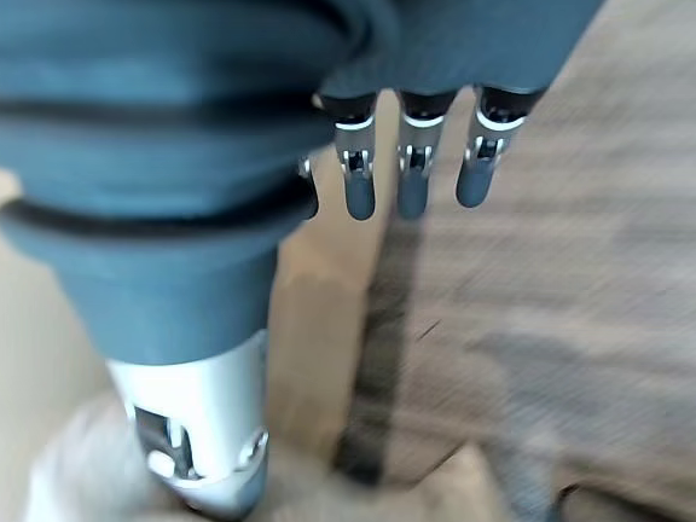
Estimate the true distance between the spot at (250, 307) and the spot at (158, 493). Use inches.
2.9 in
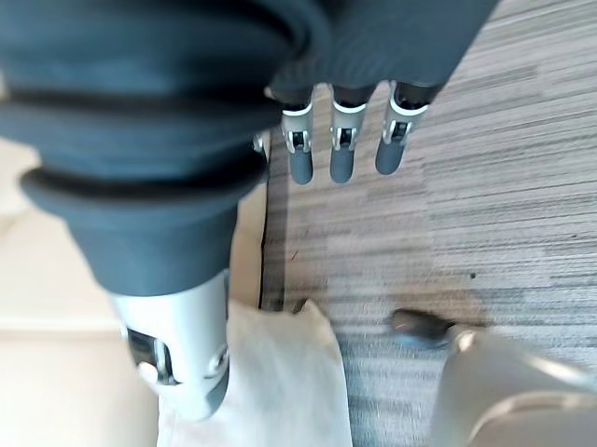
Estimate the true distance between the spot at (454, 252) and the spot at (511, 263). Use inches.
3.8 in
